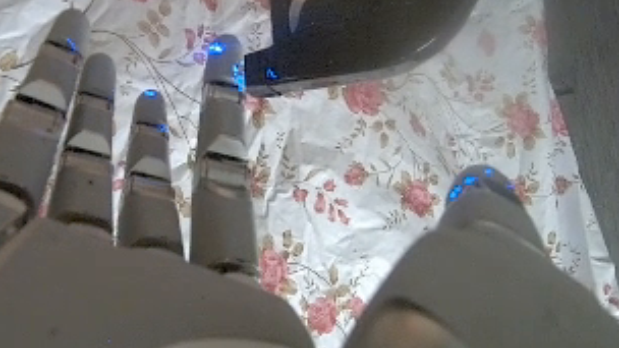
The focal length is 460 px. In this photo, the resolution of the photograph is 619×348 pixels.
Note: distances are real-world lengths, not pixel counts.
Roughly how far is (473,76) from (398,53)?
85.1 cm

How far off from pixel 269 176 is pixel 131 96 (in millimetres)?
218

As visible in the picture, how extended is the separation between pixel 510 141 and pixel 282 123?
19.54 inches

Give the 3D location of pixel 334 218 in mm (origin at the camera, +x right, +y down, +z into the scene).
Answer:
(31, 59, 695)

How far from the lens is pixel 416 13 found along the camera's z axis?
15.9cm

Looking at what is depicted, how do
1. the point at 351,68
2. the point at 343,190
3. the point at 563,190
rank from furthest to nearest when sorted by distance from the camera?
the point at 563,190
the point at 343,190
the point at 351,68

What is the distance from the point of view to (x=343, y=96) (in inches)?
28.71

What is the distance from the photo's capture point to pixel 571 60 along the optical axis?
1970mm

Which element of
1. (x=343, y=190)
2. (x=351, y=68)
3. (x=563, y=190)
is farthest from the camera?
(x=563, y=190)

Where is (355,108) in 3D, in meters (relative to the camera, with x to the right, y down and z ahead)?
(0.065, -0.096, 0.738)

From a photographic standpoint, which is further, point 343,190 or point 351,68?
point 343,190

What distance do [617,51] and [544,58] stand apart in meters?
1.12

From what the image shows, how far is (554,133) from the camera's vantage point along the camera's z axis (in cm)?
98.8

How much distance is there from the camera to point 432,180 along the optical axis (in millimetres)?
808

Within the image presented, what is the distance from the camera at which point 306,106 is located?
27.32 inches

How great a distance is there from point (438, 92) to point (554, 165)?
264mm

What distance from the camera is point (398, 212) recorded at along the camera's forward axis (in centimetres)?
75.1

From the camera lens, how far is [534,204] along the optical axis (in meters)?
0.95

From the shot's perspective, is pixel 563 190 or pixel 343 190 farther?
pixel 563 190

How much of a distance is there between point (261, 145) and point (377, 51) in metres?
0.49

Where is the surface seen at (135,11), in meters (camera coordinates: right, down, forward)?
(-0.239, -0.207, 0.581)

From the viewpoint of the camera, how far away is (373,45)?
164 mm
